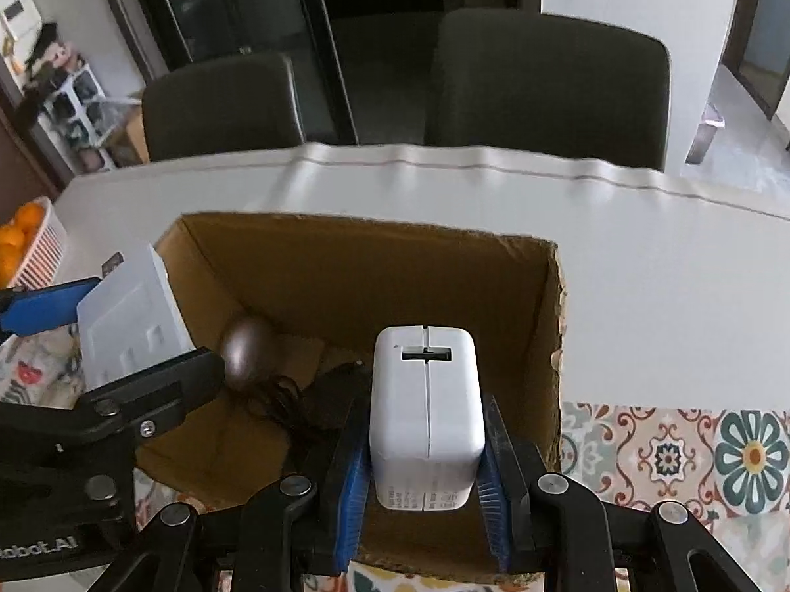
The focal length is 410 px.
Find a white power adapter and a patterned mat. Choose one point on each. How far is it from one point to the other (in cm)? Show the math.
White power adapter: pixel (426, 405), depth: about 9.7 cm
Patterned mat: pixel (745, 457), depth: about 23.6 cm
Gap in the image plane: about 28.4 cm
Depth gap = 23.6 - 9.7 = 13.9 cm
Distance = sqrt(gap in the image plane^2 + depth gap^2) = sqrt(28.4^2 + 13.9^2) = 31.6 cm
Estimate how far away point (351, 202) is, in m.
0.428
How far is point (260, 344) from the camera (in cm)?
29.4
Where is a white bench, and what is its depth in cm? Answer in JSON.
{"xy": [679, 273], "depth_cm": 33.8}
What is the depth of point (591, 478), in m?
0.255
